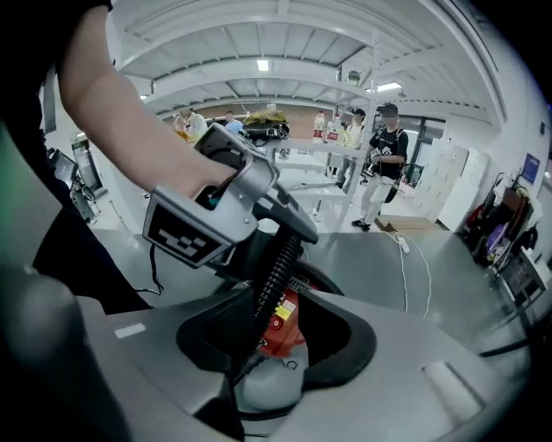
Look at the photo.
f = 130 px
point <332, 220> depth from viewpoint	157.1 cm
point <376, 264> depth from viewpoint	90.8 cm
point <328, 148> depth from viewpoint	78.1 cm
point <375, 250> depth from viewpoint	102.6 cm
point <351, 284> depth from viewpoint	79.1 cm
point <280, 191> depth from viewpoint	14.5 cm
